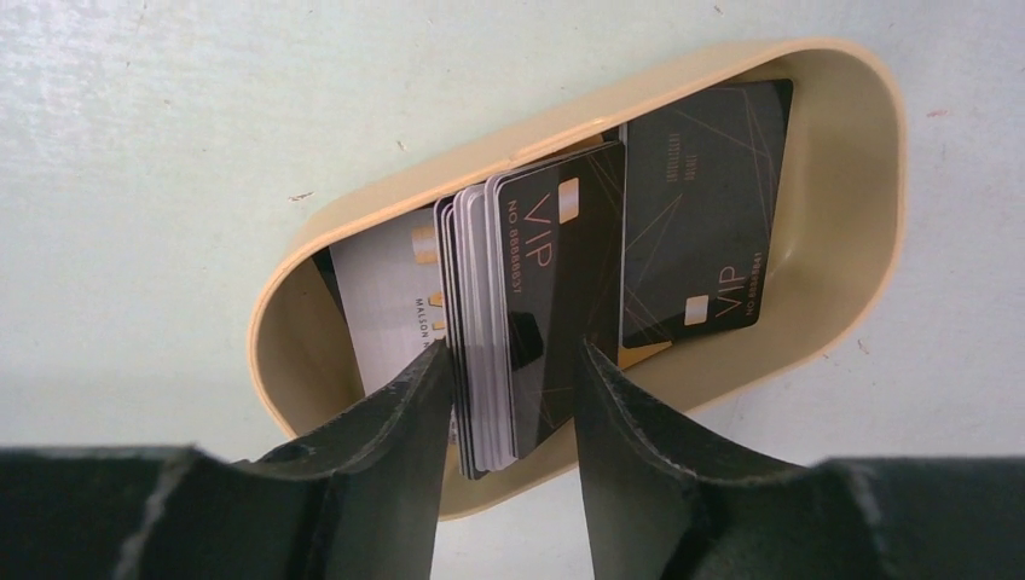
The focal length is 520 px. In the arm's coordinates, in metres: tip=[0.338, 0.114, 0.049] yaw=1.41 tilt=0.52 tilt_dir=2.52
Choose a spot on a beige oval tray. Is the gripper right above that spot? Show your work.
Beige oval tray: at (838, 228)
Where the gripper would land: (511, 349)
Error right in the picture ≈ 0.118 m
Error up in the picture ≈ 0.023 m
Picture right, in the arm's axes = (cos(yaw), sin(yaw)) = (cos(1.41), sin(1.41)) = (0.160, 0.987)
Picture up, in the arm's axes = (-sin(yaw), cos(yaw)) = (-0.987, 0.160)
Move = error right · picture right + error up · picture up = 0.118 · (0.160, 0.987) + 0.023 · (-0.987, 0.160) = (-0.004, 0.120) m
Goal = tip + move = (0.338, 0.114) + (-0.004, 0.120) = (0.334, 0.234) m
Distance to move = √((-0.004)² + 0.120²) = 0.120 m
Lined up (within 0.02 m)? 0.120 ≥ 0.02, so no
